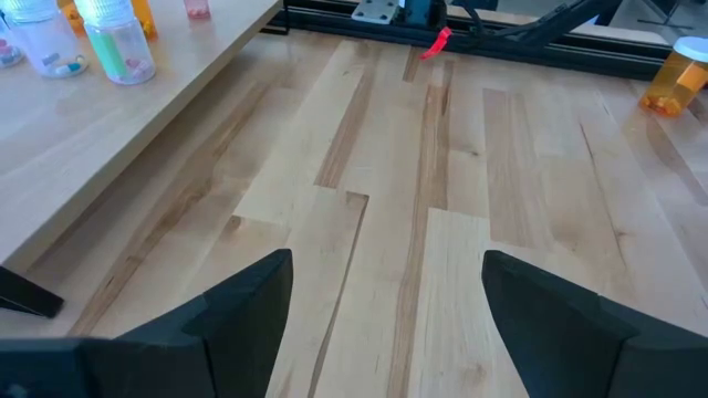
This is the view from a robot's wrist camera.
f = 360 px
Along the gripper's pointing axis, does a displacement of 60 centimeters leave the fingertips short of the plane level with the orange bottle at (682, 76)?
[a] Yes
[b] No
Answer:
b
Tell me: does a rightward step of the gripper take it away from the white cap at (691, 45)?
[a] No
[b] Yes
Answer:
a
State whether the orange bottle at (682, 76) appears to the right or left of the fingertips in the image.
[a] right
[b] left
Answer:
a
